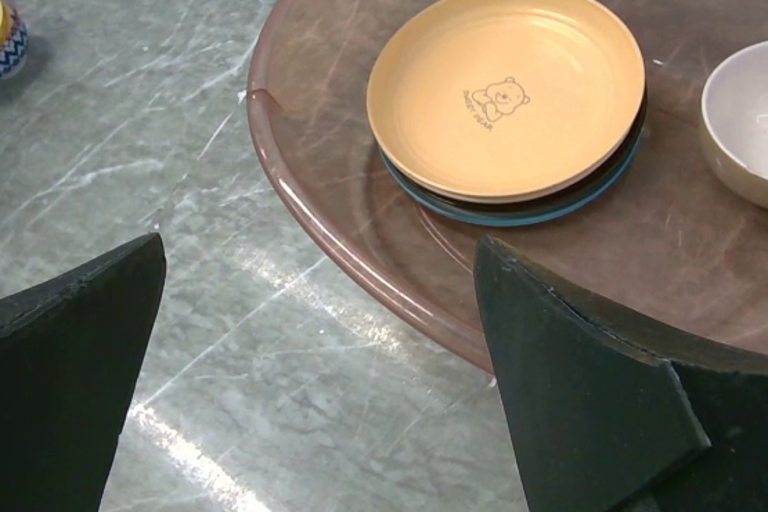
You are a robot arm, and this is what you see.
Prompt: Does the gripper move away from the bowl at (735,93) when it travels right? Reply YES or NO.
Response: NO

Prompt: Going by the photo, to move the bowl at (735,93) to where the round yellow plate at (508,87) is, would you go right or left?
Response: Left

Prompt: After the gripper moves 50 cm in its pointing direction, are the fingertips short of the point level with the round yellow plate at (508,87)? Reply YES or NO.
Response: NO

